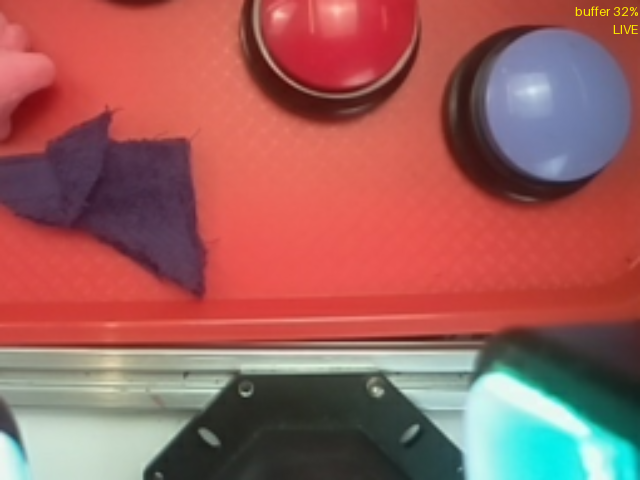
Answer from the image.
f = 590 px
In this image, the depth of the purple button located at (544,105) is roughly 11 in.
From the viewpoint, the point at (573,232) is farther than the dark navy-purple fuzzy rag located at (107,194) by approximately 2 in.
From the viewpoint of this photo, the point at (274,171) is 11 in away.
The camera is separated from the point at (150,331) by 11 in.
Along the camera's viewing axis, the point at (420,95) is 12 in out.
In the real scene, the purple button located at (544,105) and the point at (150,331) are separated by 8 in, point to point.
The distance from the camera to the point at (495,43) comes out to 11 in.
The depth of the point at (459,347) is 12 in.
